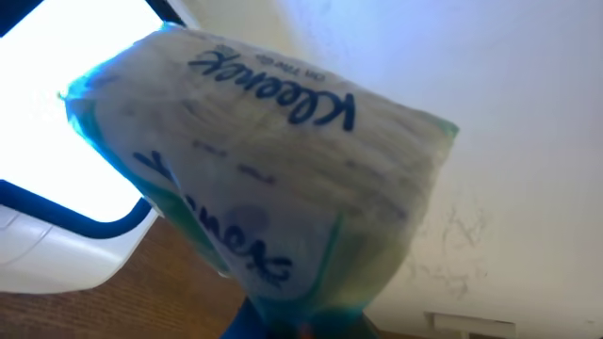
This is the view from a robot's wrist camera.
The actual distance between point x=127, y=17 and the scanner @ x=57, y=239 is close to 8.2 cm.
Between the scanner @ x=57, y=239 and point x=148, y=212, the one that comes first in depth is the scanner @ x=57, y=239.
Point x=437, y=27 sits 14.9 cm from the camera.
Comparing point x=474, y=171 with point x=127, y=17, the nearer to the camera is point x=127, y=17.
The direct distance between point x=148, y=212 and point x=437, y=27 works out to 15.9 cm.
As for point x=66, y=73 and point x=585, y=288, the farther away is point x=585, y=288.
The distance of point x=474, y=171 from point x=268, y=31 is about 17.5 cm.
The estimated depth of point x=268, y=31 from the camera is 17.1 cm.
